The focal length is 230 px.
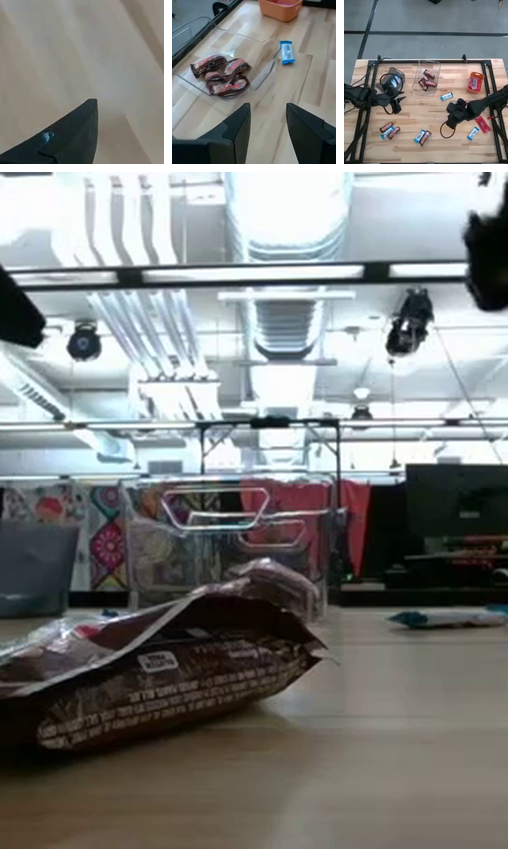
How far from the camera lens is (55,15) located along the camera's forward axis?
0.200 meters

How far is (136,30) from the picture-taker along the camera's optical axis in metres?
0.184

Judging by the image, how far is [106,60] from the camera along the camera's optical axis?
18.8 centimetres

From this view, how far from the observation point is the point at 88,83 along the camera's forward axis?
190mm

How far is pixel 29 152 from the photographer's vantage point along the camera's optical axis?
65mm

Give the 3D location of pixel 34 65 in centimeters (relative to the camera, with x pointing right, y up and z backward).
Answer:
(-3.7, 1.4, -20.1)

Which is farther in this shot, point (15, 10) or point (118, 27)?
point (15, 10)

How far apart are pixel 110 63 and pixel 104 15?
40 millimetres

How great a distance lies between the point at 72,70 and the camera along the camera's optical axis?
0.634 ft

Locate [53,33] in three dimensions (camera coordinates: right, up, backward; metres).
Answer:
(-0.022, 0.040, -0.199)

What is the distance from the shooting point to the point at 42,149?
0.215 feet

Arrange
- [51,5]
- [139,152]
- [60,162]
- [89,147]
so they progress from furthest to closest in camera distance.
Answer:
1. [51,5]
2. [139,152]
3. [89,147]
4. [60,162]

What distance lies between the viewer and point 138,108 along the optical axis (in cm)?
18.0

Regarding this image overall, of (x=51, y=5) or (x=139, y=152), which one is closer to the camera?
(x=139, y=152)

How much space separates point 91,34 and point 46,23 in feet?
0.127

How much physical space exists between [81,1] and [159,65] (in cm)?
8.3

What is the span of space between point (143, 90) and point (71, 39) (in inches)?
2.80

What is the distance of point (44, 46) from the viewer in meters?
0.200

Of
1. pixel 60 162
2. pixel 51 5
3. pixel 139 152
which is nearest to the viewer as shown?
pixel 60 162

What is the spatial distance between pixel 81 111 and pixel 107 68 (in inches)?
3.90

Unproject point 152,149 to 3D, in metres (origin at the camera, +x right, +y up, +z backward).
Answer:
(0.053, -0.052, -0.175)

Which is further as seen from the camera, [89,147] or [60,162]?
[89,147]

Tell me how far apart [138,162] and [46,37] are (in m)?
0.123
